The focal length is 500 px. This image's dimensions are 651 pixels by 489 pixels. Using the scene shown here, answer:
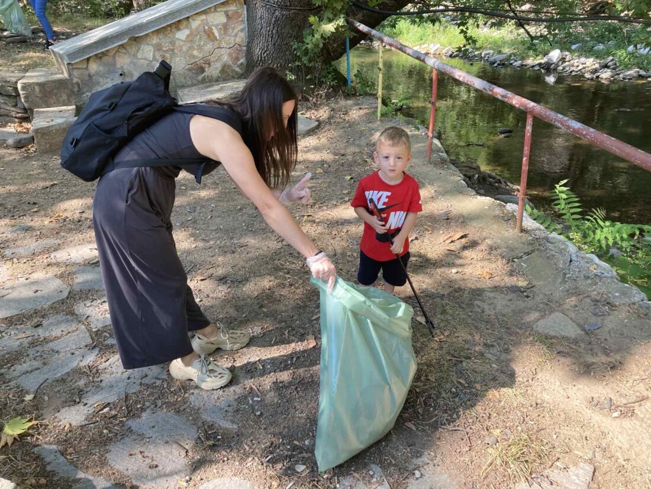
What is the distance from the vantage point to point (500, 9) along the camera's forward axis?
6.83 metres

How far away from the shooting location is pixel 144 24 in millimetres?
5785

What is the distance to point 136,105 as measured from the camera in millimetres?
1820

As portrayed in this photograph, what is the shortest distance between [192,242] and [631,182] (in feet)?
20.7

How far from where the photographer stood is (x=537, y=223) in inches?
146

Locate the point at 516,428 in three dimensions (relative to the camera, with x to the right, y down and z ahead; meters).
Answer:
(0.78, 0.75, 2.06)

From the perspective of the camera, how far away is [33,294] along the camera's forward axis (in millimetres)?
3018

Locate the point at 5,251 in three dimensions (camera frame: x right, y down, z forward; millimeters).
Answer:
(-2237, 46, 3527)

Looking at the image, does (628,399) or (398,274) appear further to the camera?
(398,274)

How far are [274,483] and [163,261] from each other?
951 millimetres

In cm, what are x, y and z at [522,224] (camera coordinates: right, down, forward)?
(138, -14, 354)

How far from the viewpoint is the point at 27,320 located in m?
2.79

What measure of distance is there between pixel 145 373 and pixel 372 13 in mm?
5350

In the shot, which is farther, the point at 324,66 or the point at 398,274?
the point at 324,66

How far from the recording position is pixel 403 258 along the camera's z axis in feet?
8.93

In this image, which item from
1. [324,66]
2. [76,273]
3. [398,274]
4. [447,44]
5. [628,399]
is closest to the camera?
[628,399]

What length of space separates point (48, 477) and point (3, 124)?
5.28 metres

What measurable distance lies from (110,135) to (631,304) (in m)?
2.70

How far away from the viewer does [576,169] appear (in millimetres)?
7477

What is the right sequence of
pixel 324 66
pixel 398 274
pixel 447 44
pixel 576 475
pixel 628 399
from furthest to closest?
1. pixel 447 44
2. pixel 324 66
3. pixel 398 274
4. pixel 628 399
5. pixel 576 475

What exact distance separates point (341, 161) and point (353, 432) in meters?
3.52

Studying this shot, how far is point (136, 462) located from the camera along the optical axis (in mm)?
1964

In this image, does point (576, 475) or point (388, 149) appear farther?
point (388, 149)
